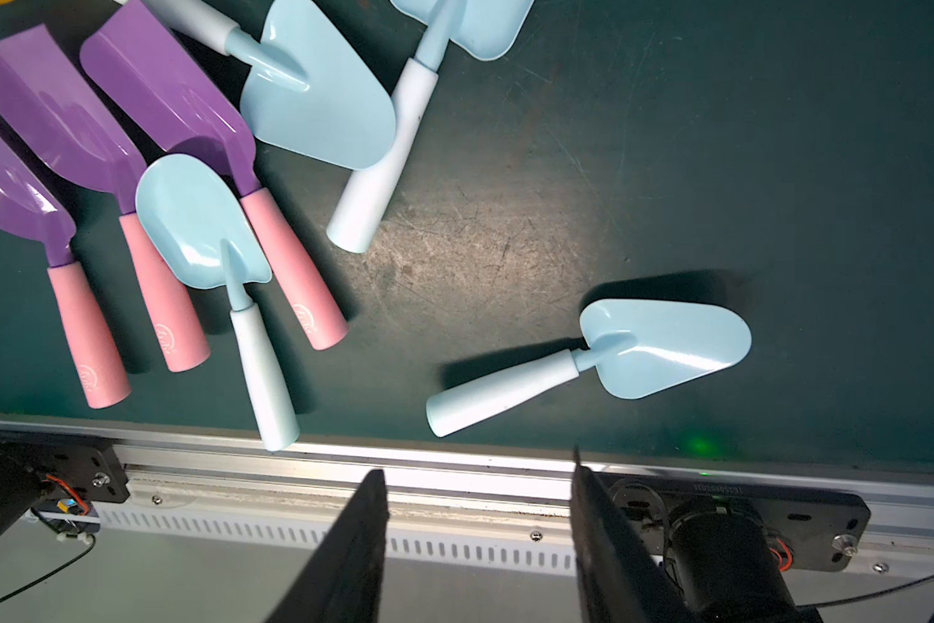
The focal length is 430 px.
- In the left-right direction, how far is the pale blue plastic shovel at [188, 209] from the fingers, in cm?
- Left by 17.4 centimeters
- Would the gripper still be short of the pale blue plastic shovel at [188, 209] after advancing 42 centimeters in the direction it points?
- No
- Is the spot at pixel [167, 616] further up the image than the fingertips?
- No
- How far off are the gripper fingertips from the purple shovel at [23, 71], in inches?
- Roughly 12.3 inches
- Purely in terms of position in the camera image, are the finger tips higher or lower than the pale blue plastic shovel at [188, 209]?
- Lower
